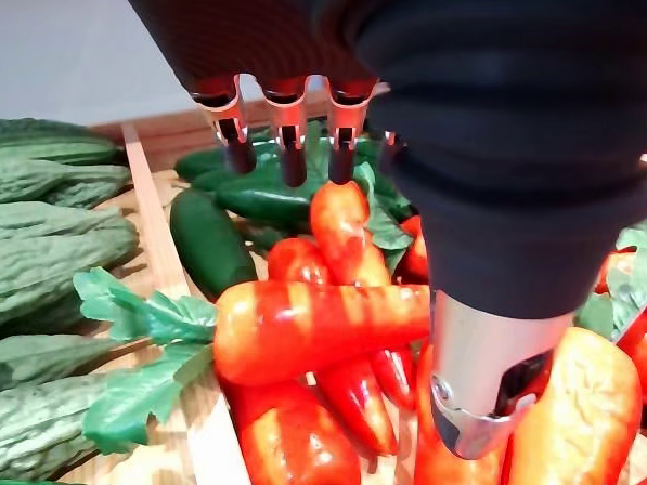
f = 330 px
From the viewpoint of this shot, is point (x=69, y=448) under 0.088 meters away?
no

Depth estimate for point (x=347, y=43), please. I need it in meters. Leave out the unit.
0.065

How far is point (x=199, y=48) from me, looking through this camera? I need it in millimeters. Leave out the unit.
85

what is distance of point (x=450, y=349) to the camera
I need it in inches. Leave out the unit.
2.8

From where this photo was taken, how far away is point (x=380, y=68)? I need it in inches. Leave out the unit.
2.3

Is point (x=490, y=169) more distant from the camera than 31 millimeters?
yes

